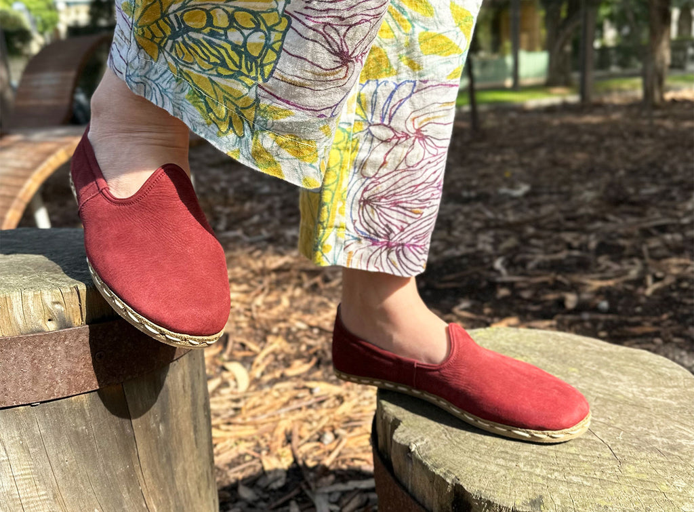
Find the depth of the red nubuck loafer near column 472, row 386. Use centimeters. -> 100.1
For the log: distance between the red nubuck loafer near column 472, row 386 and the shoe sole near column 476, row 420 in centimeters? -> 3.2
Please report the distance between the lens and the shoe sole near column 476, row 420. Use centimeters. -> 99.9
Can you see whether the spot at column 430, row 382 or the spot at column 242, row 148 is farther from the camera? -> spot at column 430, row 382
Determine the distance from the spot at column 134, row 104 to the spot at column 430, row 382. Use centimeters. -> 38.6
How far is it from the spot at column 242, row 148 over to the spot at column 366, row 132 in centimeters? -> 13.4
Tell me the distance from the camera to the spot at column 134, row 104. Use centimeters. -> 91.2
